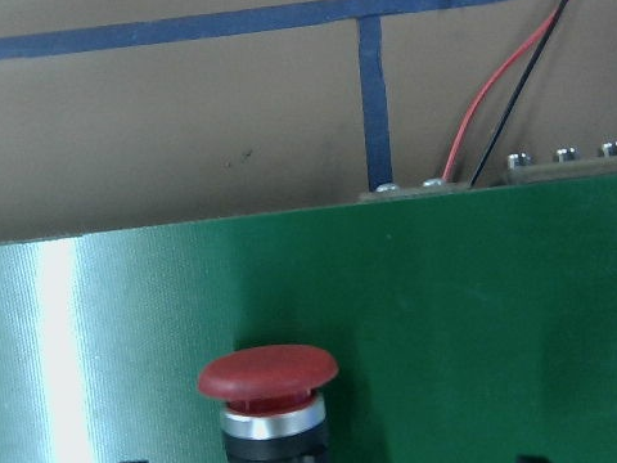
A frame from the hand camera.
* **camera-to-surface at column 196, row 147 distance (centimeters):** 26.0
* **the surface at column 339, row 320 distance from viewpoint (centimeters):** 18.6
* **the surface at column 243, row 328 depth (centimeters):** 18.7
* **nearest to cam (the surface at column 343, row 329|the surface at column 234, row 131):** surface at column 343, row 329
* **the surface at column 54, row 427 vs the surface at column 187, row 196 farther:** surface at column 187, row 196
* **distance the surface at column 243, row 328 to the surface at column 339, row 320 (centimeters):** 3.0
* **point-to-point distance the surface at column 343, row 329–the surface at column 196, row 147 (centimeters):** 11.7
